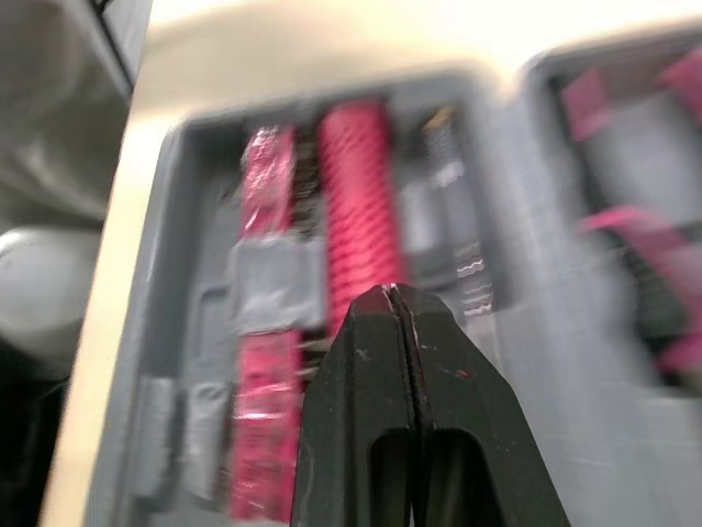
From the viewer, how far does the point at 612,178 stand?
123 mm

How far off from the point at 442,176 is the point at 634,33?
94mm

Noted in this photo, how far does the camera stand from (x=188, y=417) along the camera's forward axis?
11.9 centimetres

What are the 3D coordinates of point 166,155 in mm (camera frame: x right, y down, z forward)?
(-68, -40, 159)

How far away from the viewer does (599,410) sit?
0.10 meters

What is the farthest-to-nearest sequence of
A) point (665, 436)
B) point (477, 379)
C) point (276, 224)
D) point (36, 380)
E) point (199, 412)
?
point (36, 380)
point (276, 224)
point (199, 412)
point (665, 436)
point (477, 379)

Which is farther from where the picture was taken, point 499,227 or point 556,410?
point 499,227

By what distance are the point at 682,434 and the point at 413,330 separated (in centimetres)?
6.8

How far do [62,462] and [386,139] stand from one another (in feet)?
0.47

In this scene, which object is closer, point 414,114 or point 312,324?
point 312,324

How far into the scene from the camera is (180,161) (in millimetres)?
159

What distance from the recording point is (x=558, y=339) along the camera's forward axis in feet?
0.34

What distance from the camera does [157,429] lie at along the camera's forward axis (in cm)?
11.9

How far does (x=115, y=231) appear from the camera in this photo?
0.17 metres

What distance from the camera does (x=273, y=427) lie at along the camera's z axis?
110mm

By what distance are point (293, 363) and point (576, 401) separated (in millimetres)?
70

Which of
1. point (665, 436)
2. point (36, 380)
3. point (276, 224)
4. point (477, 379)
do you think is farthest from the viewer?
point (36, 380)

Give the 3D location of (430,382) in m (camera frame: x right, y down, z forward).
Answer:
(0.011, 0.017, 0.061)

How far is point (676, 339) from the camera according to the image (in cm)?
9.8

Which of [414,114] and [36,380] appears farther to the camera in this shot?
[36,380]

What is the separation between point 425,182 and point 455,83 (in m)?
0.04

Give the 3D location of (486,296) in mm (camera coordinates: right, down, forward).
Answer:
(36, 9, 116)

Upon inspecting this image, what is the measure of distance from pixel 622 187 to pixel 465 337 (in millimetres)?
85
